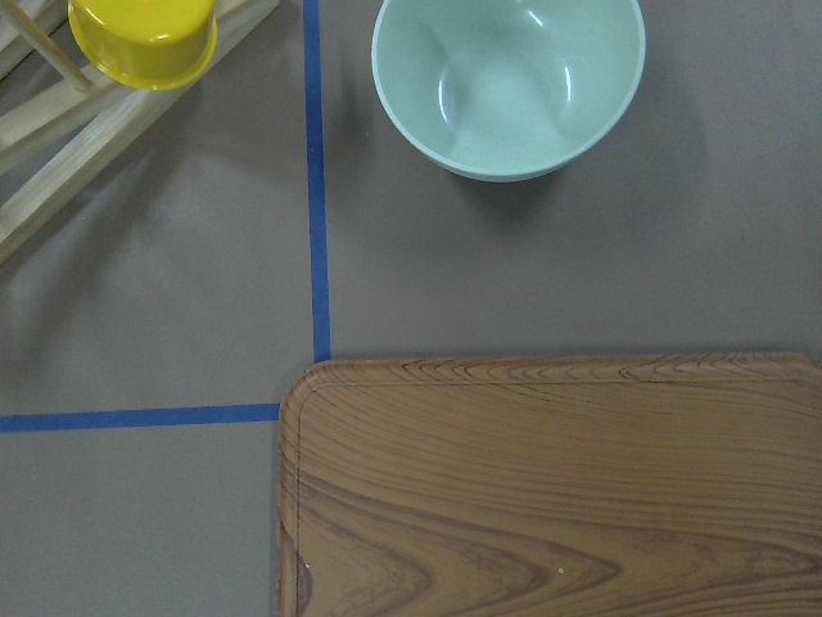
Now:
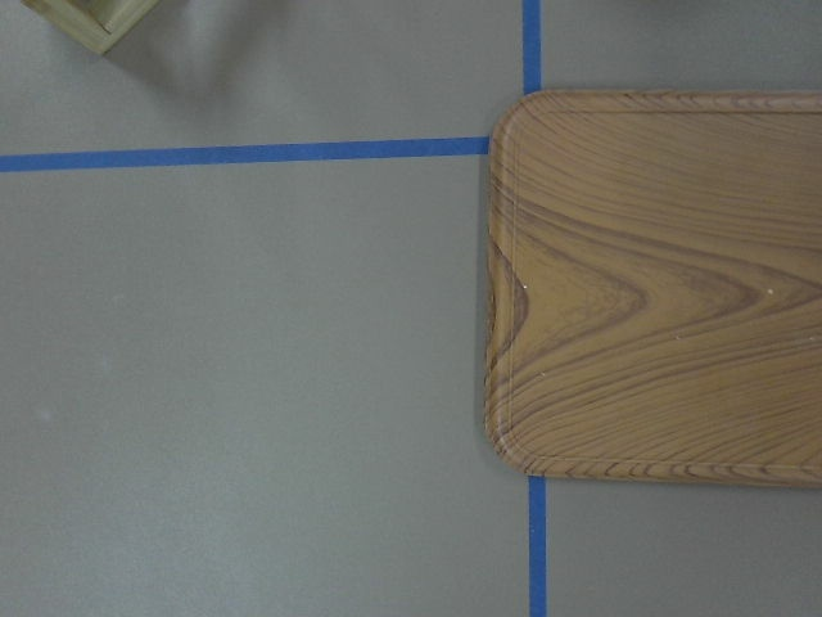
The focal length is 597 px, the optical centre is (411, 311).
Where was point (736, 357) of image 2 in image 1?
out of view
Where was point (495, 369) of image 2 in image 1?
out of view
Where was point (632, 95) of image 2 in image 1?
[409, 367]
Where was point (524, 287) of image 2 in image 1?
[307, 566]
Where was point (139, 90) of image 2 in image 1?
out of view
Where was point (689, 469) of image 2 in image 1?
out of view
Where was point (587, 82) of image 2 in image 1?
[372, 351]
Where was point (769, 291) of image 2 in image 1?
[560, 570]
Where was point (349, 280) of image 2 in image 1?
[144, 552]
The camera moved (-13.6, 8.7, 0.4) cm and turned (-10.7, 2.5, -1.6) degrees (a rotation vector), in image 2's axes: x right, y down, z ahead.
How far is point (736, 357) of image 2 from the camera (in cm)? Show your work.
In image 1: out of view, so can't triangulate
Depth by eye ~ 32.6 cm
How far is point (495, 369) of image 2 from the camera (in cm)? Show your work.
In image 1: out of view, so can't triangulate
Depth by eye ~ 34.4 cm
